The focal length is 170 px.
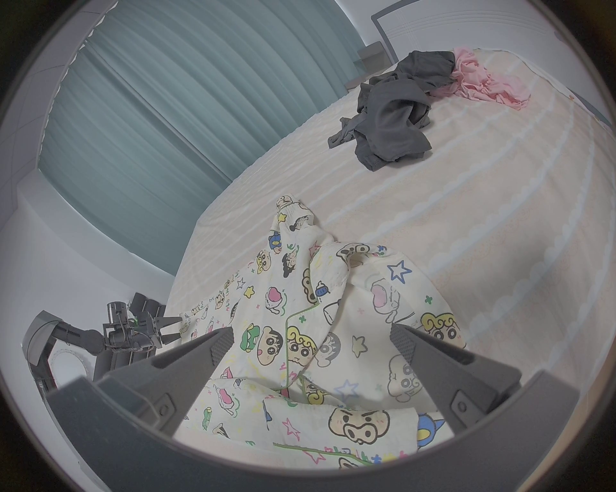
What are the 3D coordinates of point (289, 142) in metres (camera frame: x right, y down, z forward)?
(-0.095, -0.555, 0.799)

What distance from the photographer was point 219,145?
116.1 cm

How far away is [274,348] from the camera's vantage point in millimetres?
207

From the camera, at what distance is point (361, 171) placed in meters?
0.305

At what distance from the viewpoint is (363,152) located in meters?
0.332

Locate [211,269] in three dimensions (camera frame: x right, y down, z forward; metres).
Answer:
(-0.308, 0.075, 0.485)

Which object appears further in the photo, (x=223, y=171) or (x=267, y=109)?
(x=223, y=171)

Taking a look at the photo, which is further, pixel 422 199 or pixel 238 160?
pixel 238 160

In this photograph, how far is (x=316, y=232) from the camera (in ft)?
0.778

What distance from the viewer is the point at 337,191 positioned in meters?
0.315

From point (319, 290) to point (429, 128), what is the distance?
15.45 inches

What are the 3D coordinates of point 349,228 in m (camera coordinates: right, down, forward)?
(0.064, -0.027, 0.248)

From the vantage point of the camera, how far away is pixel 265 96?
997 millimetres

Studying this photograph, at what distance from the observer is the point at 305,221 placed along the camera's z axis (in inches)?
11.52

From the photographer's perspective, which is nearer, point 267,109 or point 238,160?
point 267,109

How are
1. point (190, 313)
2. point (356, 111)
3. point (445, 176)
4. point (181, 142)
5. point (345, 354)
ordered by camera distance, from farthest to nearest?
point (181, 142) > point (356, 111) > point (190, 313) > point (445, 176) > point (345, 354)

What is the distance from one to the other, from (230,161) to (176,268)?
1.706 m

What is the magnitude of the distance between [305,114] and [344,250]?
1487 mm

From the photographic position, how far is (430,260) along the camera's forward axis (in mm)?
155

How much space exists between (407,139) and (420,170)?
5.4 centimetres

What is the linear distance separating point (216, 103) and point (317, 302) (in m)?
1.551

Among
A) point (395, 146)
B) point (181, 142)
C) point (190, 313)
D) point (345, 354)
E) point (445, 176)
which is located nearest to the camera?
point (345, 354)

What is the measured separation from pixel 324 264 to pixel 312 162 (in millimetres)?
387
